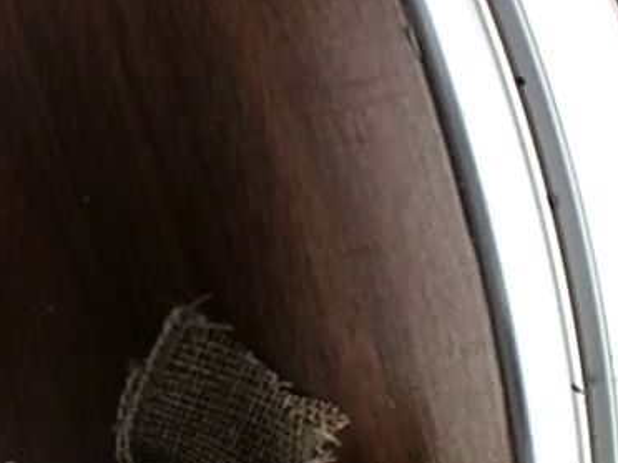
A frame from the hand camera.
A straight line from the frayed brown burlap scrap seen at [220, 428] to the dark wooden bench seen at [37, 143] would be 67 mm long.
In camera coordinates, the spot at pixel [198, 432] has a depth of 96 mm.
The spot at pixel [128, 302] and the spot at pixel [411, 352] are 54 mm apart.
